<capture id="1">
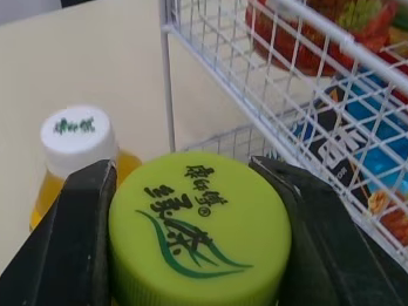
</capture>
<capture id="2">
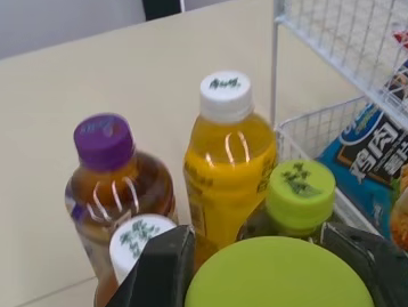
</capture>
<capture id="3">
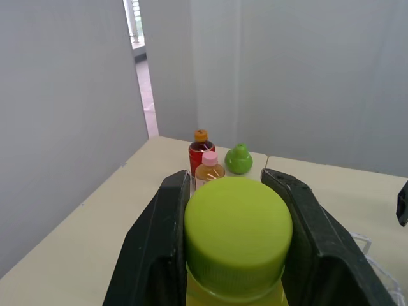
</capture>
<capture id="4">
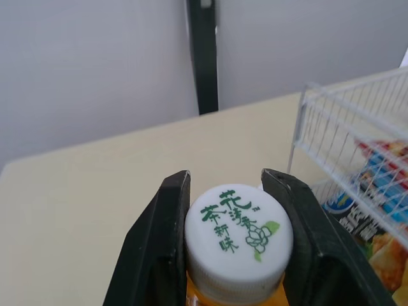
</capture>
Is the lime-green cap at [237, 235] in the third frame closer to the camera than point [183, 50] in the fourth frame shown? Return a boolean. True
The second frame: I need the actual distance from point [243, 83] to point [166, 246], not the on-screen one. Approximately 18.2 centimeters.
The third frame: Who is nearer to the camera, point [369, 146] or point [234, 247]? Point [234, 247].
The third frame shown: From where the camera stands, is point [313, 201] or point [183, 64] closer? Point [313, 201].
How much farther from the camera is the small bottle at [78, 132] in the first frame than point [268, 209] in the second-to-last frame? 10.8 centimeters.
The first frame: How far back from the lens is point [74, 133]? Approximately 17.8 centimeters.
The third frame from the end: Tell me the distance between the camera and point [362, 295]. Approximately 6.9 centimeters.
